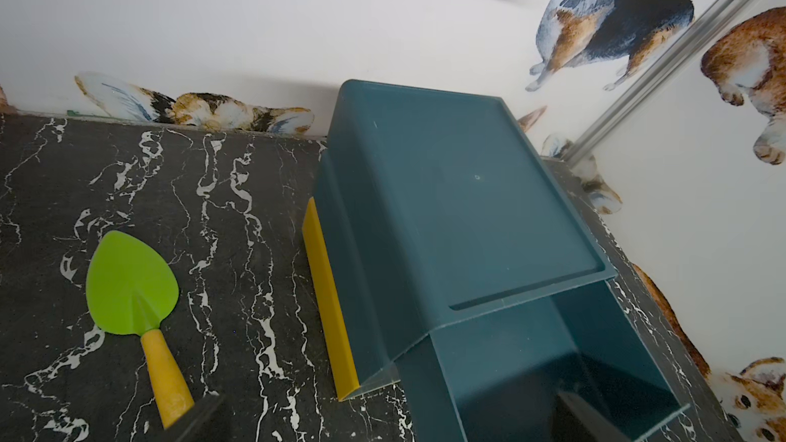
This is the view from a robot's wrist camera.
**Question:** Which one is closer to the fingertips here, the yellow slab at (334, 330) or the green plastic trowel at (132, 285)?
**Answer:** yellow slab

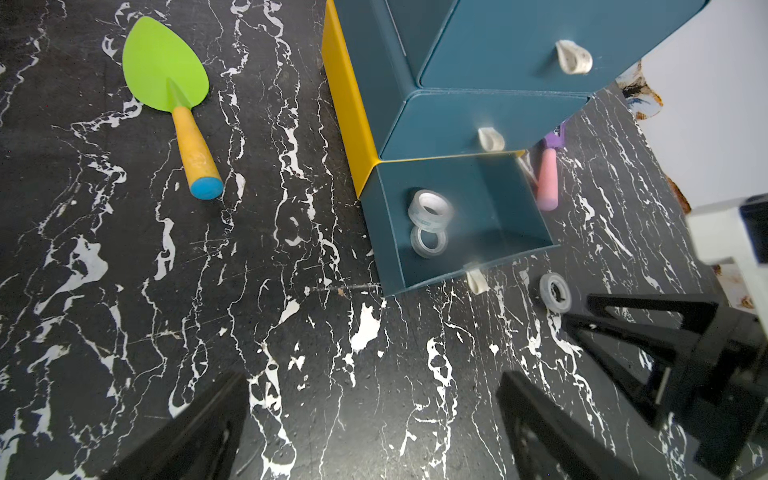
**Question:** Which one is closer to the fingertips here, the bottom drawer at (497, 229) or the green plastic trowel at (166, 79)?
**Answer:** bottom drawer

